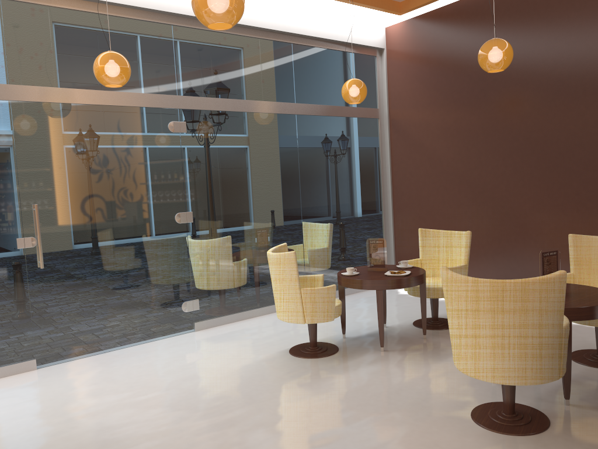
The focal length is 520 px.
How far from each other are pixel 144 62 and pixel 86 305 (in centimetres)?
257

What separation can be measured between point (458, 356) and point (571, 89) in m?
3.68

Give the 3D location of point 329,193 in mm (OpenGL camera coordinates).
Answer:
(419, 427, -7084)

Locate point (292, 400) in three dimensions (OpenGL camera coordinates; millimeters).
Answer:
(-45, -1306, -3843)

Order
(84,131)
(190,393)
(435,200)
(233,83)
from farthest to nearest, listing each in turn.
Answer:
(435,200)
(233,83)
(84,131)
(190,393)

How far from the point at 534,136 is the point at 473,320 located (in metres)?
3.61

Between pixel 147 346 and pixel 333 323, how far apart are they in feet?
6.70

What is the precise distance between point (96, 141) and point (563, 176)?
4.94 metres

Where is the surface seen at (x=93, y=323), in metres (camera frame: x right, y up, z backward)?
(-2.06, -0.99, -5.19)

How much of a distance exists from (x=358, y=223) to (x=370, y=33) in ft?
8.85

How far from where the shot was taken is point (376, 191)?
7.65 meters

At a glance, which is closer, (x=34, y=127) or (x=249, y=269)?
(x=34, y=127)

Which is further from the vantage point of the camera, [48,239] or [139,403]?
[48,239]

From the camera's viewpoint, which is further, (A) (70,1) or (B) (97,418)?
(A) (70,1)

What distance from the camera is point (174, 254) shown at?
5710 mm

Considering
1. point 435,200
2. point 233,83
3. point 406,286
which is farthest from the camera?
point 435,200

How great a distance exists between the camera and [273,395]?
156 inches

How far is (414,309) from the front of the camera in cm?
631

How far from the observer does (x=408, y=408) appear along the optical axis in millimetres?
3595

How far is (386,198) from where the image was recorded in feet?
25.5

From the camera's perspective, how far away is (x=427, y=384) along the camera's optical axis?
3.99m

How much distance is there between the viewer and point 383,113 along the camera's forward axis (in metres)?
7.68

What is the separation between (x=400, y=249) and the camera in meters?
7.71
